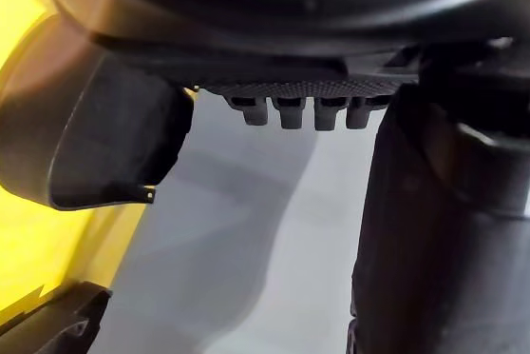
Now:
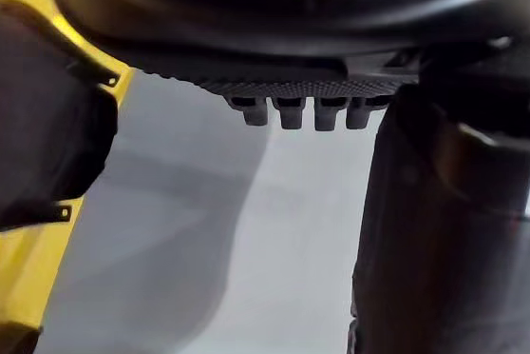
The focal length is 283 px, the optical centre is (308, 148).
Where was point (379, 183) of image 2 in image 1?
on the gripper
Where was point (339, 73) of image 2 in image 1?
on the gripper
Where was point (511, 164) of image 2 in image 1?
on the gripper
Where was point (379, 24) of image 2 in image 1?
on the gripper
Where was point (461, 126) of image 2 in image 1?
on the gripper
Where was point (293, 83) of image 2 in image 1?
on the gripper
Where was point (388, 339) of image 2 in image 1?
on the gripper
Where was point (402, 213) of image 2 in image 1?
on the gripper
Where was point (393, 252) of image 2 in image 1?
on the gripper
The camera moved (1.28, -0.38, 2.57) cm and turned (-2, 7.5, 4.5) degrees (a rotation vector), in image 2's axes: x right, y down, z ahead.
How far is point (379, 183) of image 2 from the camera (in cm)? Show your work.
Same point in image 1: it moves with the camera, so can't triangulate
Depth ≈ 6.4 cm
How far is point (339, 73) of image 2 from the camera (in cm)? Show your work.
Same point in image 1: it moves with the camera, so can't triangulate
Depth ≈ 6.1 cm
